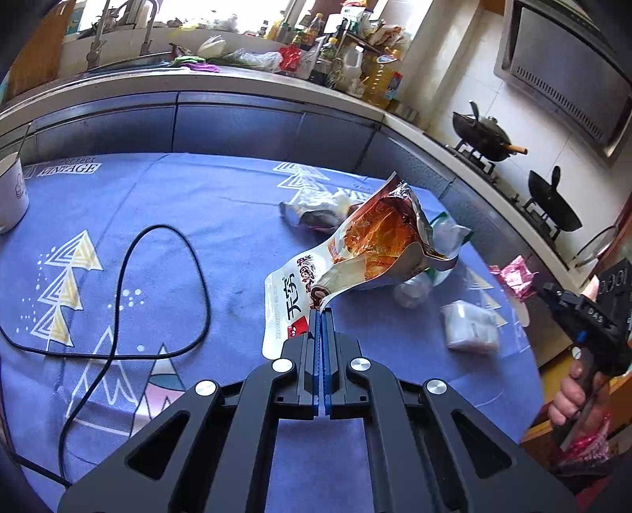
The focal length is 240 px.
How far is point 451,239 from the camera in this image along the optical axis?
0.348m

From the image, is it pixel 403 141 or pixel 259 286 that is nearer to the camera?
pixel 259 286

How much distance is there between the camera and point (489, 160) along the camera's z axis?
2.536 ft

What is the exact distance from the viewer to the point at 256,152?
2.200 ft

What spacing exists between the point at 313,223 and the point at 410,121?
45.37 inches

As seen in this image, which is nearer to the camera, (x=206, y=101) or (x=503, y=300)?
(x=503, y=300)

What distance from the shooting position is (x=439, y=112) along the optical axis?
1.085 meters

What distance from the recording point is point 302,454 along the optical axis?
0.479ft

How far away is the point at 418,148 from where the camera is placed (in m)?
0.780

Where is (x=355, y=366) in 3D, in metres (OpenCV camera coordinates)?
(0.013, 0.036, 0.076)

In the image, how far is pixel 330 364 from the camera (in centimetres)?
8.1

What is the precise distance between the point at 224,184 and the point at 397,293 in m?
0.285

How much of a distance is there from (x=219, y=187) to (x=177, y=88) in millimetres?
337

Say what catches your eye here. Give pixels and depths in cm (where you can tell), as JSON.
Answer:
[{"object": "blue tablecloth", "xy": [158, 218], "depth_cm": 24.6}, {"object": "kitchen counter", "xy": [237, 83], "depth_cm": 46.3}, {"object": "black cable", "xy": [204, 300]}, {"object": "crumpled silver wrapper", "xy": [312, 209], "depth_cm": 30.4}, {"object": "white mug", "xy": [10, 193]}, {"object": "tissue pack", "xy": [468, 328], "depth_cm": 25.8}]

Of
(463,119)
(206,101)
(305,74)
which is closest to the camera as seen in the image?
(206,101)

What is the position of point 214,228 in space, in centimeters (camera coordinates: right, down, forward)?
(-12.2, -3.7, 26.8)

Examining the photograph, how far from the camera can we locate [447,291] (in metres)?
0.345

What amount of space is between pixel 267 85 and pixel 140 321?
2.037ft
